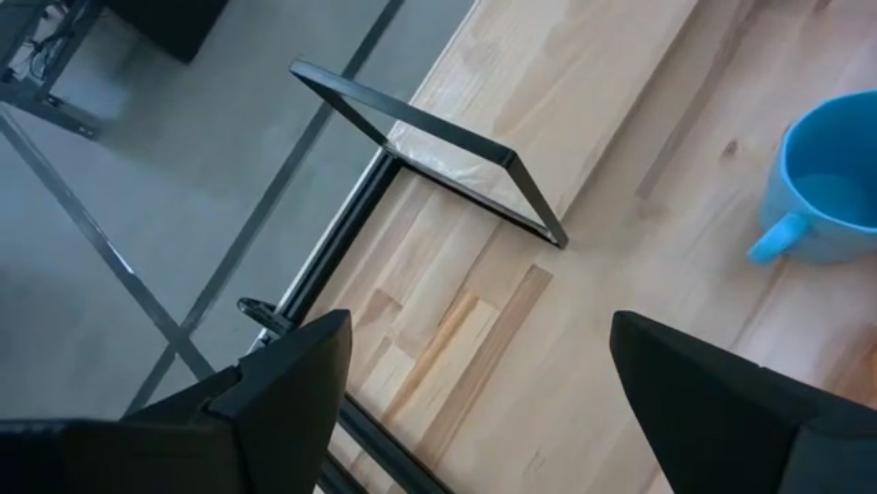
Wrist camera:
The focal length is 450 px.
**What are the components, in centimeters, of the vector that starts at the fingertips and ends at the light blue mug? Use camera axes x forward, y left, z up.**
21.2, -26.7, 6.1

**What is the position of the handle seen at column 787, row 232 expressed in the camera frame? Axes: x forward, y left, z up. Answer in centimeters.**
25.9, -20.4, 1.1

